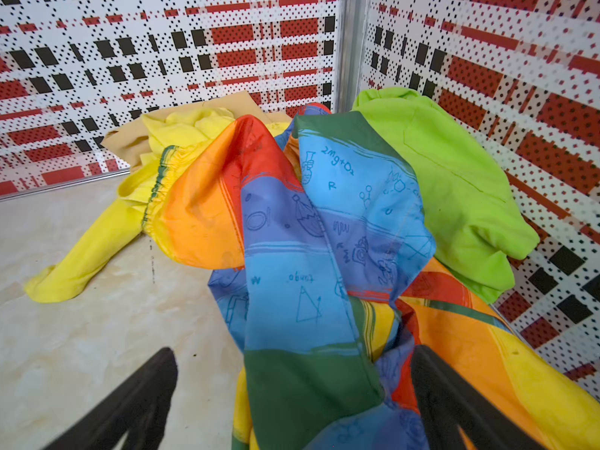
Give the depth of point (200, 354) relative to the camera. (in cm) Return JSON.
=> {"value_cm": 24.7}
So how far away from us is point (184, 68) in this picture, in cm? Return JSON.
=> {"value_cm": 42.5}
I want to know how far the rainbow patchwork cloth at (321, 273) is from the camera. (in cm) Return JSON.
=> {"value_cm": 15.1}
